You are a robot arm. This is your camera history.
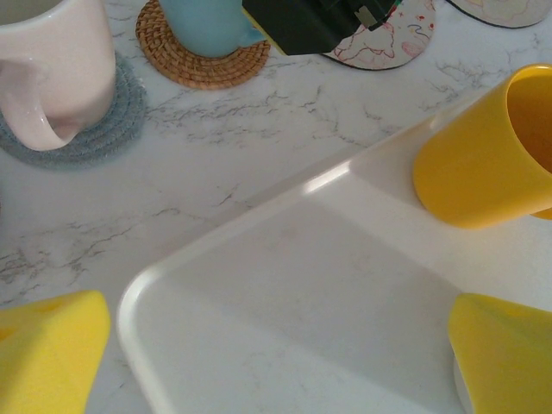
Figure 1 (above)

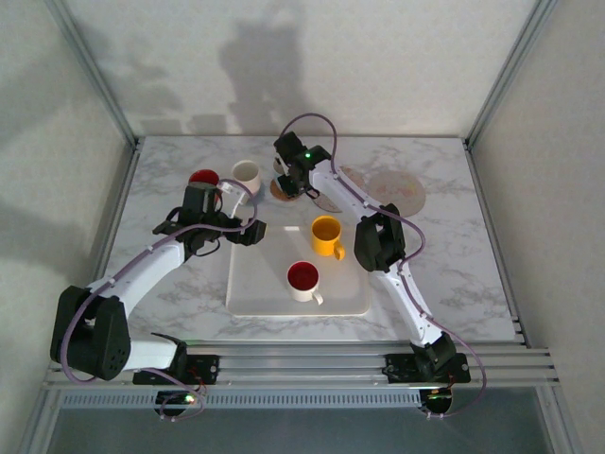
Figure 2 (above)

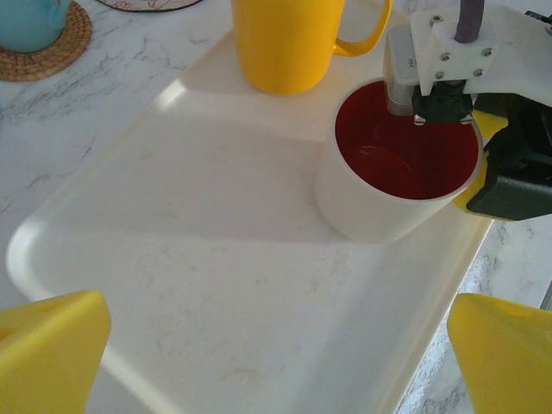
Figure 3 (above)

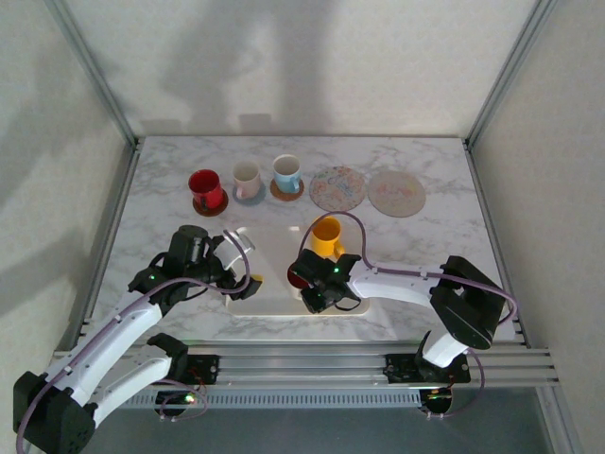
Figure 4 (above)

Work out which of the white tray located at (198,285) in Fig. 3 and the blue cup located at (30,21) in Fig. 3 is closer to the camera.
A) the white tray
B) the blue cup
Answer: A) the white tray
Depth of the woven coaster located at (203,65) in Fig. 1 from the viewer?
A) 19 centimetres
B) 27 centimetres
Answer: B) 27 centimetres
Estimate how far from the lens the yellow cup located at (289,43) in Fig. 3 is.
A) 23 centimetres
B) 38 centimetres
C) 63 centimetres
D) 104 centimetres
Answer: A) 23 centimetres
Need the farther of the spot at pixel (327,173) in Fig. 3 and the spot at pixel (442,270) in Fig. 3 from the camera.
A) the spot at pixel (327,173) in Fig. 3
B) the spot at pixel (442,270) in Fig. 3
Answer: B) the spot at pixel (442,270) in Fig. 3
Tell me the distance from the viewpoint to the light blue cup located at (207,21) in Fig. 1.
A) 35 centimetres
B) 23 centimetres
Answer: B) 23 centimetres
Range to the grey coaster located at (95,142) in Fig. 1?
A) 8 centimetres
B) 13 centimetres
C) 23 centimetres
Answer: C) 23 centimetres
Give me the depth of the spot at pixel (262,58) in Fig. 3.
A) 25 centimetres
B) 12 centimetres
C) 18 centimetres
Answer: A) 25 centimetres
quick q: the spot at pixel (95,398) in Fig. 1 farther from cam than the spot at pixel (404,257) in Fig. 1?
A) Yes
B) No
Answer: B) No
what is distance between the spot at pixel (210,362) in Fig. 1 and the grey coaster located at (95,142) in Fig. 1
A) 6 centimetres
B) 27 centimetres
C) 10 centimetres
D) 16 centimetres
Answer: D) 16 centimetres
